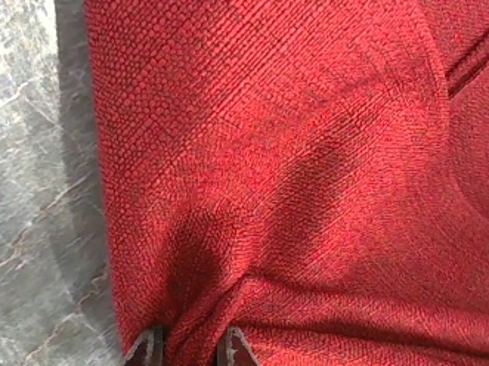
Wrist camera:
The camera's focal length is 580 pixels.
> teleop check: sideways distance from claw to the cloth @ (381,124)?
5.1 centimetres right
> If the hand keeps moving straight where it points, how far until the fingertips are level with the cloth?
Approx. 4.8 centimetres
